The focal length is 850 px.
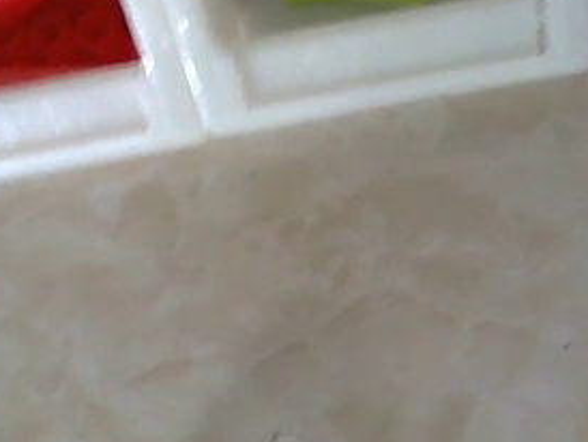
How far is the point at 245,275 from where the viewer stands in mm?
278

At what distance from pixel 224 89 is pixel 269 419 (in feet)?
0.333

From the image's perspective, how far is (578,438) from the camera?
0.245 m

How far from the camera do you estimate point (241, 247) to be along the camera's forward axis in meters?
0.281

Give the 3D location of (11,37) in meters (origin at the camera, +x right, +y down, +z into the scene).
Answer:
(-0.094, -0.062, 0.289)

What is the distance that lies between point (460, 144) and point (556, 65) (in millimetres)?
44

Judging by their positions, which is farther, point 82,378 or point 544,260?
point 82,378

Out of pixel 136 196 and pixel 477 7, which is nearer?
pixel 477 7

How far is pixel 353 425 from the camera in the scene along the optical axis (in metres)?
0.260

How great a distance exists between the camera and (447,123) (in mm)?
278

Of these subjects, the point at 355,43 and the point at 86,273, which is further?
the point at 86,273

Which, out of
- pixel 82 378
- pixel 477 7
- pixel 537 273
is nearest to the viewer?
pixel 477 7

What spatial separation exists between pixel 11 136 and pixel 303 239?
0.095 m

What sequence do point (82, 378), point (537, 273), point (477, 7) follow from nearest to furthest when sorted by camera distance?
point (477, 7) < point (537, 273) < point (82, 378)

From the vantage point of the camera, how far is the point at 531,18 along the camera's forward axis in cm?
23.9

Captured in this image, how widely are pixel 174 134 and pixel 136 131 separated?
0.038 feet

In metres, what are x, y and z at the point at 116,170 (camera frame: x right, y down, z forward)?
(-0.060, -0.018, 0.297)

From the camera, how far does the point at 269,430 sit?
264 millimetres

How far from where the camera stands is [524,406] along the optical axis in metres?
0.251

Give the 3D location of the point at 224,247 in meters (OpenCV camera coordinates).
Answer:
(-0.022, 0.008, 0.282)

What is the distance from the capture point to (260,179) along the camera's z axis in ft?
0.938

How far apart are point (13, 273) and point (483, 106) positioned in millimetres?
167

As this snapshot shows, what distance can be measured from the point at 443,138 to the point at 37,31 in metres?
0.140
